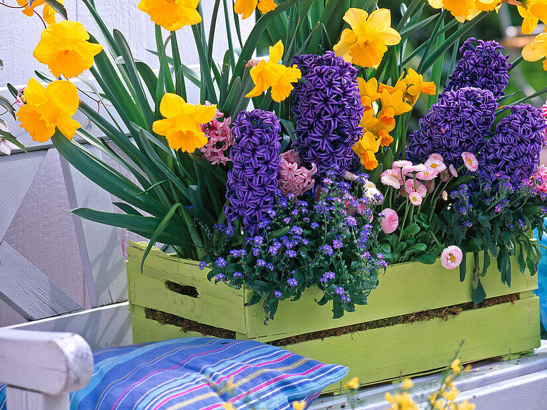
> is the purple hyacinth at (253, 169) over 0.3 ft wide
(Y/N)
N
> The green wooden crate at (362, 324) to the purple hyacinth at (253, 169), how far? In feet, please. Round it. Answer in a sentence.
Measured point to point, the green wooden crate at (362, 324) and the purple hyacinth at (253, 169) are 1 ft apart.
